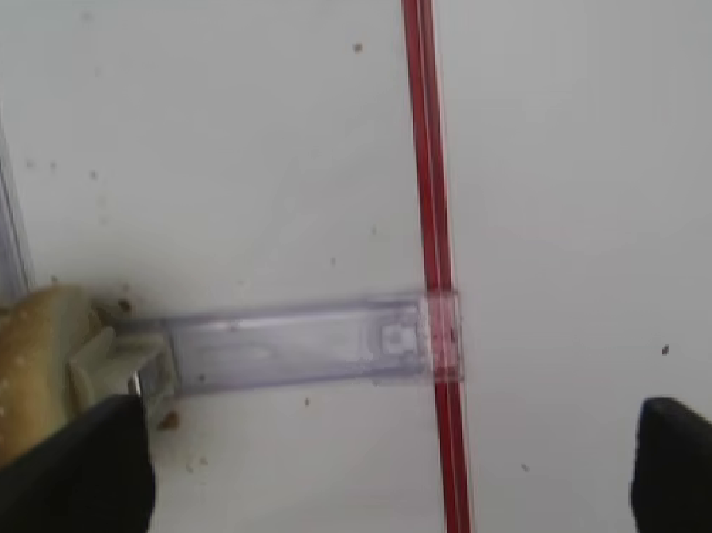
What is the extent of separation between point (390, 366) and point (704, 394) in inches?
5.04

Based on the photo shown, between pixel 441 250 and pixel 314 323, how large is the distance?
5.9 centimetres

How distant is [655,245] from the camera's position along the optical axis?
10.35 inches

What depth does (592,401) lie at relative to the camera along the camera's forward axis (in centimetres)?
27.9

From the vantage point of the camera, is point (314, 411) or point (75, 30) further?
point (314, 411)

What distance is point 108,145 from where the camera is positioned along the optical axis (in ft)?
0.862

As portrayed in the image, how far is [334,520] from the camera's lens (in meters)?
0.297

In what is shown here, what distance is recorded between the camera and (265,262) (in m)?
0.271

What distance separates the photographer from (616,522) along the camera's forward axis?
29.2 cm

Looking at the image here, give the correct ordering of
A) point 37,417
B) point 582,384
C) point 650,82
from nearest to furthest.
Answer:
point 37,417, point 650,82, point 582,384

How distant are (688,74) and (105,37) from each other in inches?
8.29

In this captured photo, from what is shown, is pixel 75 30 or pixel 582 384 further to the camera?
pixel 582 384

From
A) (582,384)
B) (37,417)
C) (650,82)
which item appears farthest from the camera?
(582,384)

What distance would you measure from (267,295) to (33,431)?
0.100 meters

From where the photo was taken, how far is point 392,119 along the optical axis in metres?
0.256

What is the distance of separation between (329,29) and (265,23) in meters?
0.023

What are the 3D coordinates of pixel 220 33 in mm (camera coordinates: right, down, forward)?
(-48, -84, 251)

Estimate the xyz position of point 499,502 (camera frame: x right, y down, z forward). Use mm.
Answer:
(61, 100, 292)

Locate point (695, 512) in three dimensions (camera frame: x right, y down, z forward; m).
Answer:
(0.048, 0.035, 0.096)

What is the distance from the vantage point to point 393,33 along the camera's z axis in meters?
0.249

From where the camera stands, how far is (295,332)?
27.7cm

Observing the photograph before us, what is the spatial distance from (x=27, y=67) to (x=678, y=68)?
0.235 m

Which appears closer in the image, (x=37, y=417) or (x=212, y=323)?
(x=37, y=417)
